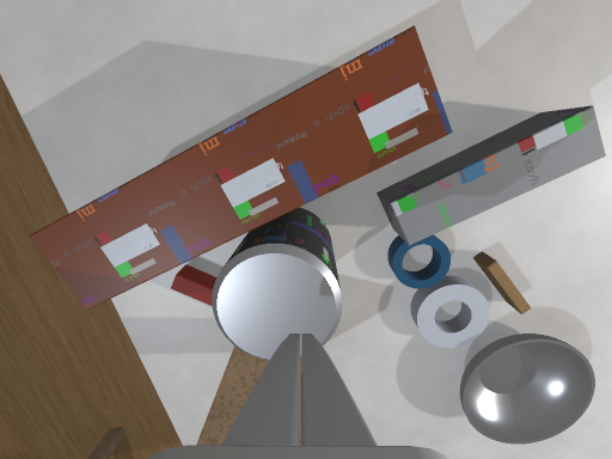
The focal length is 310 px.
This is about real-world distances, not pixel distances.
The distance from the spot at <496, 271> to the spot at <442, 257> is 4.5 cm.
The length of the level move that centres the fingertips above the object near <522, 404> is 23.5 cm.
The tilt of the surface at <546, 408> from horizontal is 46 deg.
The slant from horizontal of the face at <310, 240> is 90 deg.
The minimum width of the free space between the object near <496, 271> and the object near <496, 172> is 5.5 cm.
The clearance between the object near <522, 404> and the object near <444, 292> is 1.1 cm.
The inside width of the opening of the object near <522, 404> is 10.8 cm.
